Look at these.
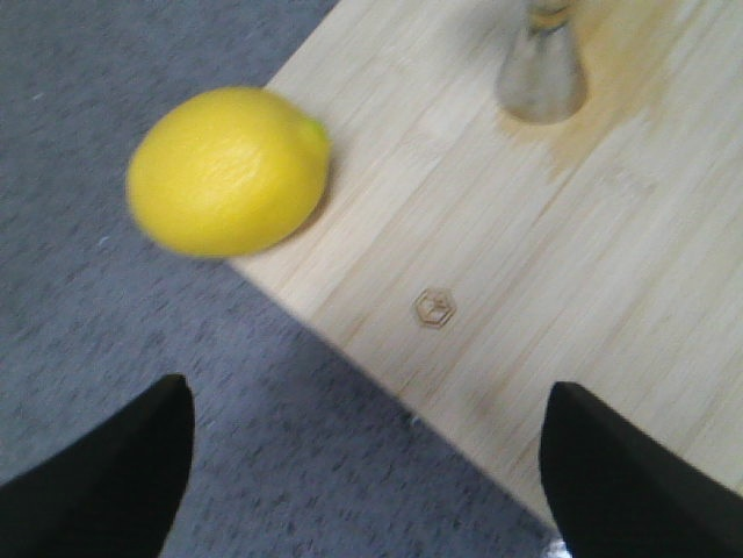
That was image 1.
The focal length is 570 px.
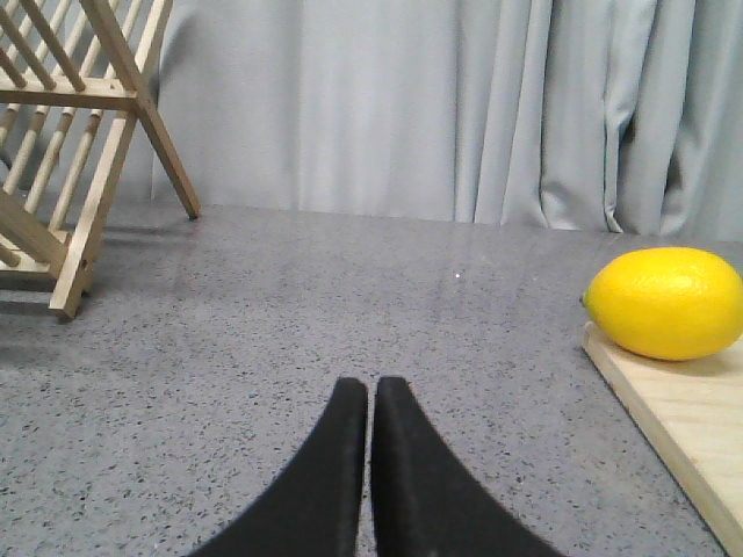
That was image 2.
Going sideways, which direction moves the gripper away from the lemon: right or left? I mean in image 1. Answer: Right
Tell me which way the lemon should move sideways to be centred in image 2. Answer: Left
